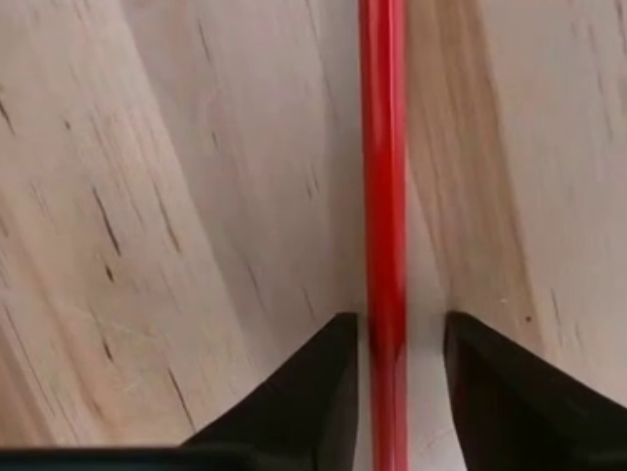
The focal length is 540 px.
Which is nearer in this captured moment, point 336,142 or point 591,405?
point 591,405

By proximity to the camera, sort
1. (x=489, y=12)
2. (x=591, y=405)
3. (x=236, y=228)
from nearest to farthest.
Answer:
(x=591, y=405), (x=489, y=12), (x=236, y=228)

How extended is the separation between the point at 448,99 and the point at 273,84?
0.032 meters

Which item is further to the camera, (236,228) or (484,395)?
(236,228)

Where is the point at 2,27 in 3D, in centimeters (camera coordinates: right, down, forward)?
(-6.0, -4.0, 10.9)

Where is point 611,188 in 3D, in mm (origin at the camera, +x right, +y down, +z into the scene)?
(54, -8, 93)

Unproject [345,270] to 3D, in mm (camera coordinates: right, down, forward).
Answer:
(7, 7, 109)

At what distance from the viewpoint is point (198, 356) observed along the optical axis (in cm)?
12.2

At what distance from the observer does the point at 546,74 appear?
0.297 ft

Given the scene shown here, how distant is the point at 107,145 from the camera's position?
111 millimetres

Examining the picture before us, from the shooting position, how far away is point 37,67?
110 millimetres

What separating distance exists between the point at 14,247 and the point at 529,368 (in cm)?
10.9

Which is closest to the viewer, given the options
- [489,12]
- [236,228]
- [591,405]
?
[591,405]

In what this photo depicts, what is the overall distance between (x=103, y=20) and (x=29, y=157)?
0.108 ft

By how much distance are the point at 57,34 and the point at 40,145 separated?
0.023m

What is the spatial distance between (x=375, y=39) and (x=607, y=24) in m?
0.039

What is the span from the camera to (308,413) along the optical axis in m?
0.064

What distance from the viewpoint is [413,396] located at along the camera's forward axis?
11.4 cm

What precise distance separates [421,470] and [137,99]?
9.9cm

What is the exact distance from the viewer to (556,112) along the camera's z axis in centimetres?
9.2

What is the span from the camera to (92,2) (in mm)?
104

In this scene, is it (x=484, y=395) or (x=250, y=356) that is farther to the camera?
(x=250, y=356)

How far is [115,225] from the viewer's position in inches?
4.58
